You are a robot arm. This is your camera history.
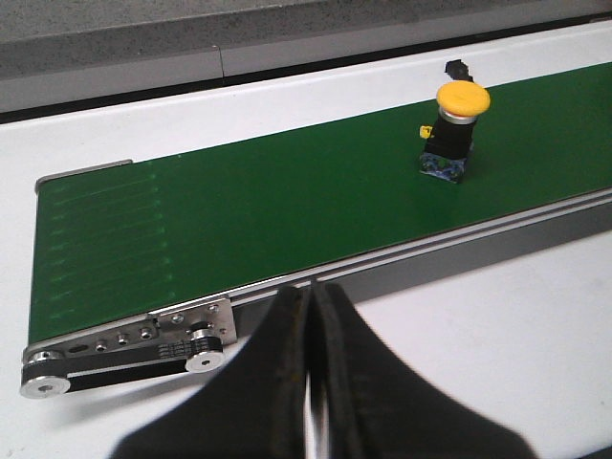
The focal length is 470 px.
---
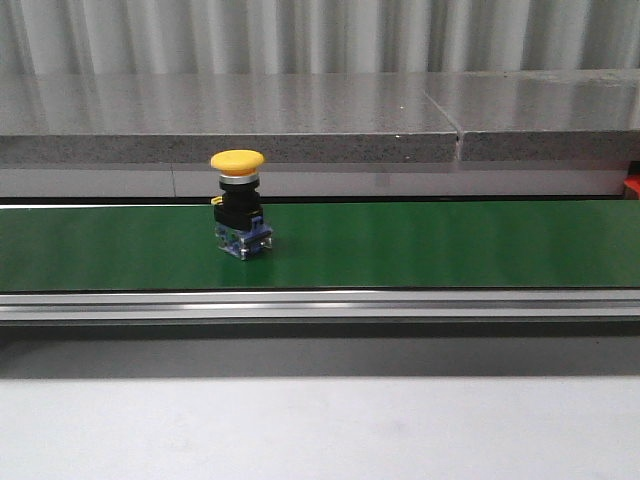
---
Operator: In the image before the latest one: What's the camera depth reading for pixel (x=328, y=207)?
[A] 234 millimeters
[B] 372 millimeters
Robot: [B]
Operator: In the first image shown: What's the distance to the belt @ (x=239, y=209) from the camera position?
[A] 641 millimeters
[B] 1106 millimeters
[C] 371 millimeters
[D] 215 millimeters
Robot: [C]
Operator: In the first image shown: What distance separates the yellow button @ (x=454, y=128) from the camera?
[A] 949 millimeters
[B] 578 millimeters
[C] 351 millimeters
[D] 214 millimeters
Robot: [C]
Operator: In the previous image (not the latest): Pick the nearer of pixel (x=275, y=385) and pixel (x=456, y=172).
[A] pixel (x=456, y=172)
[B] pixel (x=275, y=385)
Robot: [B]
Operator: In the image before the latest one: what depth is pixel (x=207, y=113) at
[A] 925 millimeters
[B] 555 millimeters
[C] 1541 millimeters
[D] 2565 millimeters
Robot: [B]
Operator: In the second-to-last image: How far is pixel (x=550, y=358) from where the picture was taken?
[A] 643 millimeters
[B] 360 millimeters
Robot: [B]
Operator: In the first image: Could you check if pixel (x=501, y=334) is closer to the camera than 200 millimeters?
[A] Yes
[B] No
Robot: [B]
